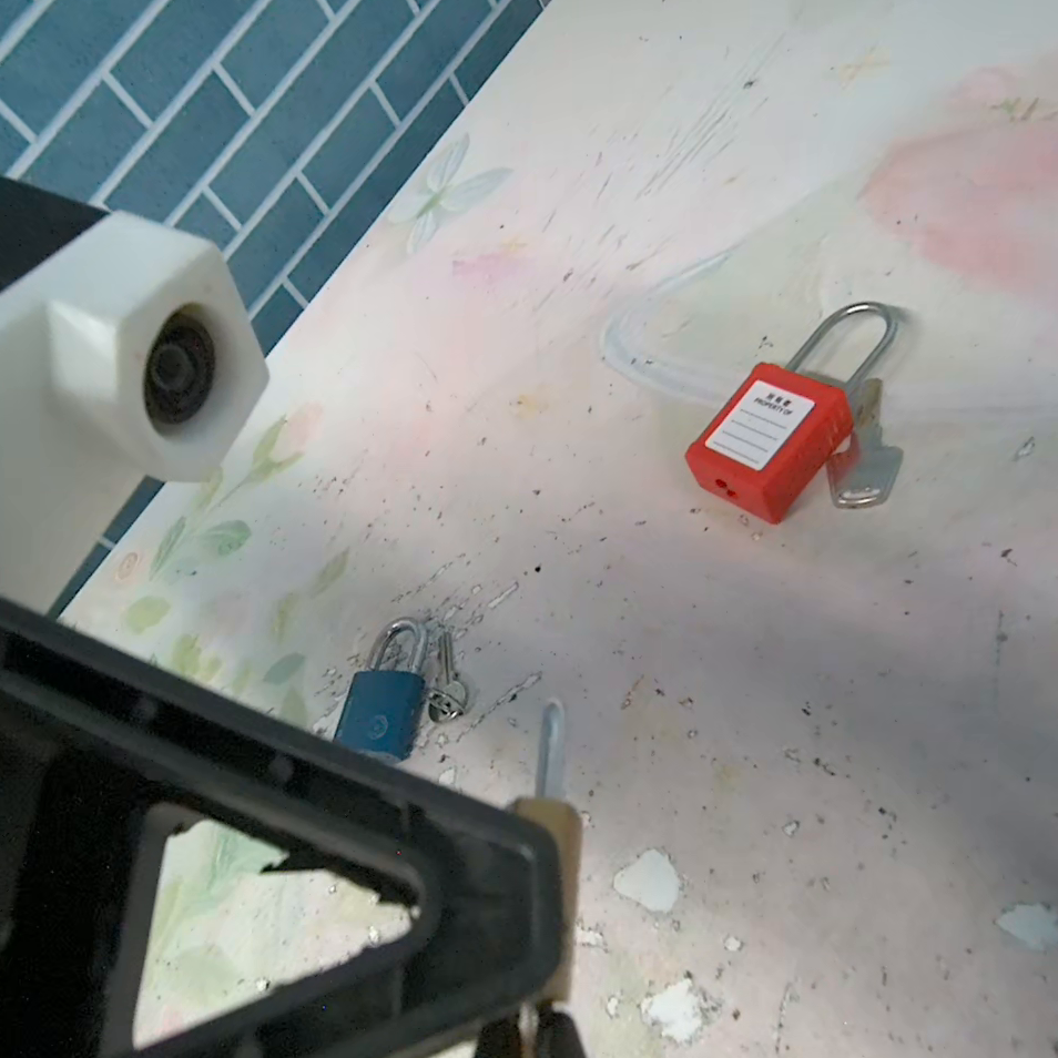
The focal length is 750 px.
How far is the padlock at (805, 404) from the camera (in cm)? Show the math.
Physical size ≈ 4.2 cm
Edges: (758, 365), (849, 440)
Size in the image = √((849 − 758)² + (440 − 365)²) = 118 px
Distance = focal length × physical size ÷ size in the image = 750 × 4.2 ÷ 118 = 26.7 cm
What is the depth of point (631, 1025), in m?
0.22
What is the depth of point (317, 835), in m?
0.08
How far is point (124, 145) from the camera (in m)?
0.52
